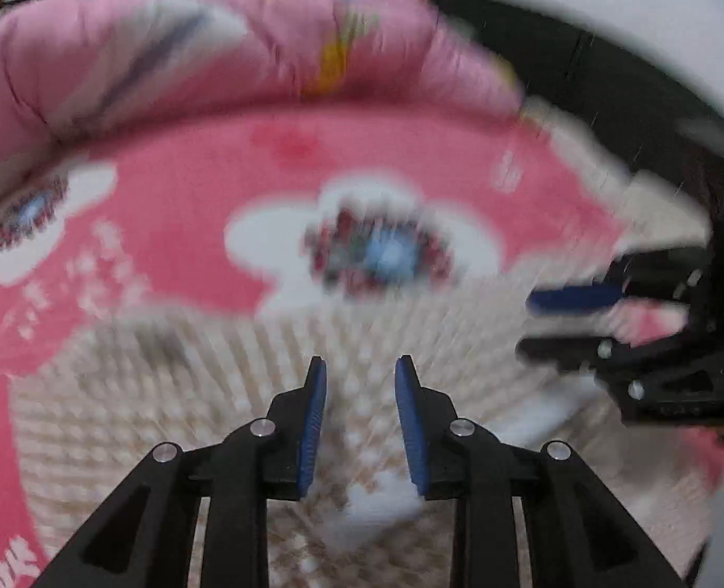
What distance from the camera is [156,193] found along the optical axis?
0.255 metres

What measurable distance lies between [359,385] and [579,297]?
125 millimetres

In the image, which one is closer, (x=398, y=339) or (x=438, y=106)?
(x=398, y=339)

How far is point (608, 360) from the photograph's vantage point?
4.46 inches

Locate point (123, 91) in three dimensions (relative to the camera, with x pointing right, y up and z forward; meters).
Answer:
(-0.313, 0.266, 0.273)

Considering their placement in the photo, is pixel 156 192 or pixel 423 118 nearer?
pixel 156 192

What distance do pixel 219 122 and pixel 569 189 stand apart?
1.825 feet

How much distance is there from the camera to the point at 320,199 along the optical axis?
28.7 cm

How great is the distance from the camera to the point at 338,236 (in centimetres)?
25.9

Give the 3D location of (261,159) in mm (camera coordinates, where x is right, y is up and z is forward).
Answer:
(-108, 145, 316)

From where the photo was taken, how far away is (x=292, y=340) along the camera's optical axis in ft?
0.552

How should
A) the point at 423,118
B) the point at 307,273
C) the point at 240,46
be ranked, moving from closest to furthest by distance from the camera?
the point at 307,273 → the point at 240,46 → the point at 423,118

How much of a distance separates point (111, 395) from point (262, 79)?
0.432 m

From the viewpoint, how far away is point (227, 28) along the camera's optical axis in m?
0.291

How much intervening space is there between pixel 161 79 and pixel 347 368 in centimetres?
42.8

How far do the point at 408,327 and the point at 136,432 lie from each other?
16.1 cm

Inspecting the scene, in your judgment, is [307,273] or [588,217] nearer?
[307,273]

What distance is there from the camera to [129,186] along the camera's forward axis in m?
0.256

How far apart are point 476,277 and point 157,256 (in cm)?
25.9

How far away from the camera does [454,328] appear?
0.642 feet

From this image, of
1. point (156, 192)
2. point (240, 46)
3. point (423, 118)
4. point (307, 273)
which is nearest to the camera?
point (307, 273)

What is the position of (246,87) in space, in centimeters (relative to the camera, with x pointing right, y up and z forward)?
(-16.3, 29.2, 36.8)

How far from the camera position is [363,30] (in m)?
0.385
